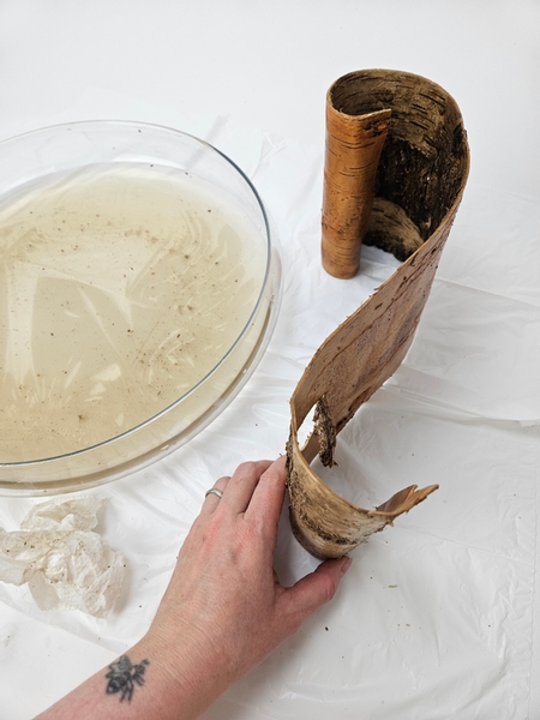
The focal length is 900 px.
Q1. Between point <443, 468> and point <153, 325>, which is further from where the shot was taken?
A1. As for point <153, 325> and point <443, 468>, the farther away is point <153, 325>.

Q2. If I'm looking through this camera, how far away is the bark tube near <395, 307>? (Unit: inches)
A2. Relative to the camera, the bark tube near <395, 307> sits at a depth of 22.0in.

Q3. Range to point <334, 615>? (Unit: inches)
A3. The range from the camera to point <334, 615> is 22.2in.

